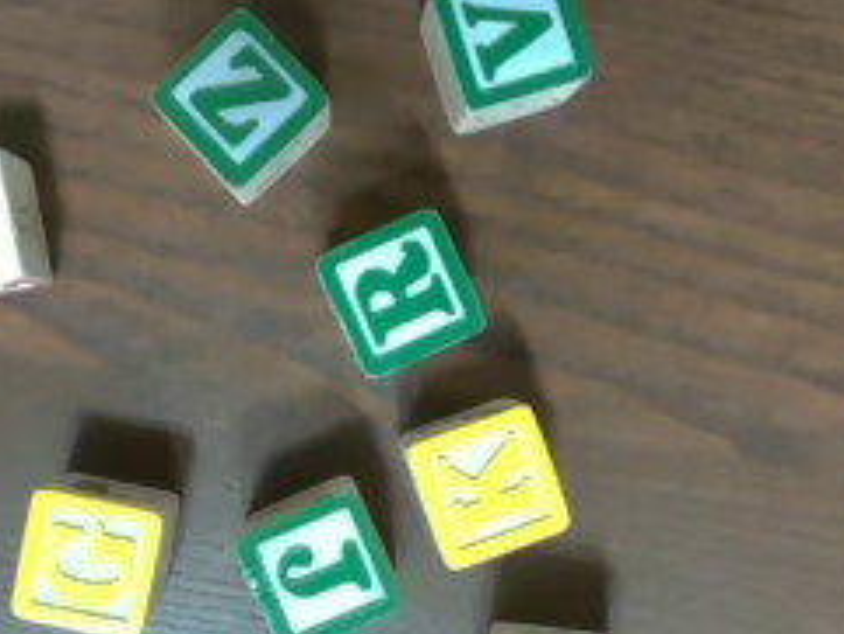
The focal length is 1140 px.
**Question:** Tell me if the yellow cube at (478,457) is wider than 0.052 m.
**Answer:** no

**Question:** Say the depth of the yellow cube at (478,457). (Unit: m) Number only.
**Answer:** 0.256

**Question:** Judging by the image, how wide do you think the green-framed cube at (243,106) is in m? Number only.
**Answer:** 0.033

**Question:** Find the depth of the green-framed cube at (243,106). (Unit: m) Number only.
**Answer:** 0.252

